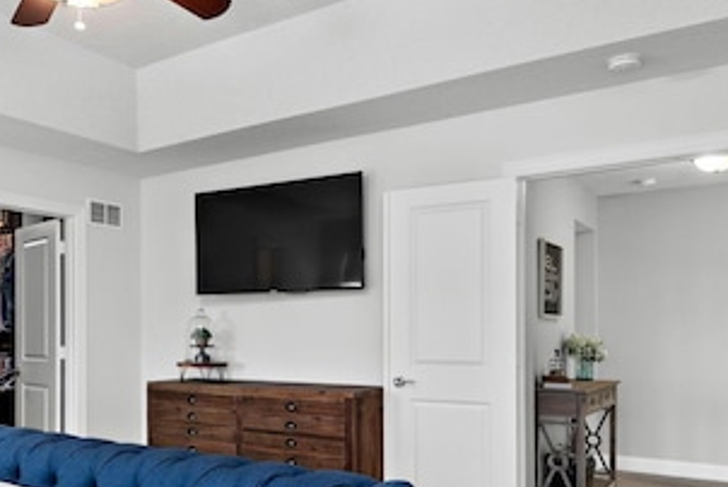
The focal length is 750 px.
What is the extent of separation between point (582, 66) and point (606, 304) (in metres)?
3.64

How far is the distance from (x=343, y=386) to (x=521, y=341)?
3.31 ft

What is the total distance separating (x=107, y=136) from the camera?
163 inches

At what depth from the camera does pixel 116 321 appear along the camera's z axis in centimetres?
473

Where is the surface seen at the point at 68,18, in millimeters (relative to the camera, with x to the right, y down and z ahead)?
(-1456, -1103, 3613)

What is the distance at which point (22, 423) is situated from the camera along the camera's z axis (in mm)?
4706

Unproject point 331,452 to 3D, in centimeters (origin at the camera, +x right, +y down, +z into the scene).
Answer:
(-18, 110, 388)

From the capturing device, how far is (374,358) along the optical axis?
14.2 ft

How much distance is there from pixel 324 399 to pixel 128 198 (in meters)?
2.06

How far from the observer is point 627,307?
21.9ft

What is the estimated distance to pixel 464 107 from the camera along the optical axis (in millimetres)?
4022

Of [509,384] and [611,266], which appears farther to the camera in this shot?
[611,266]

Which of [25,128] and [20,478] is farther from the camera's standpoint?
[25,128]

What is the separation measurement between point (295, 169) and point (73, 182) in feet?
4.52

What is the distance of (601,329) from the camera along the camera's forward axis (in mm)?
6711

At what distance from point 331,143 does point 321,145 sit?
2.7 inches

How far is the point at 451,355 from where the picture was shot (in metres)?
4.02

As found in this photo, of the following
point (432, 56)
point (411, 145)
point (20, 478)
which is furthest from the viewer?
point (411, 145)

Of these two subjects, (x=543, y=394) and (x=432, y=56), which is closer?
(x=432, y=56)

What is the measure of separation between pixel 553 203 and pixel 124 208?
2.91 m

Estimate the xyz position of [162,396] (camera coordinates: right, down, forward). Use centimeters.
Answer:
(-124, 94, 441)

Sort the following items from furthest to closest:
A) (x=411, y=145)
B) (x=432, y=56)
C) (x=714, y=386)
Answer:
(x=714, y=386) → (x=411, y=145) → (x=432, y=56)

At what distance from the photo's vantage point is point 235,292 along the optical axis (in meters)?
4.62
